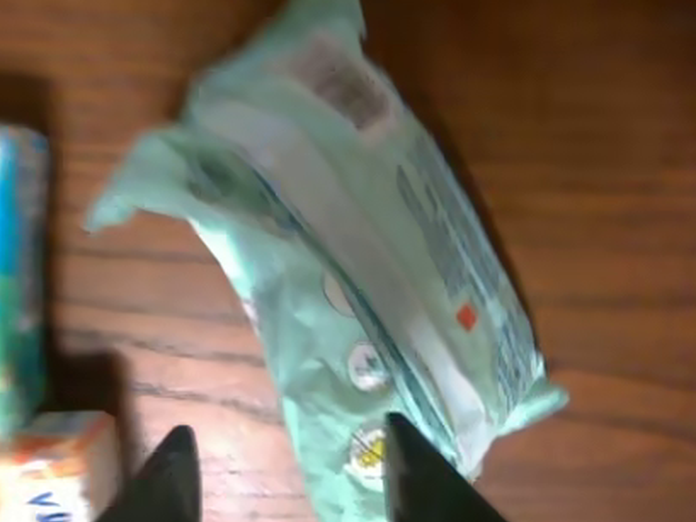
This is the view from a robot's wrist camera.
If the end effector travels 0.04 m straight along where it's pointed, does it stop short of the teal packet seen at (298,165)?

Yes.

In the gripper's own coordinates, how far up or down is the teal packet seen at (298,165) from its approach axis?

Up: 0.039 m.

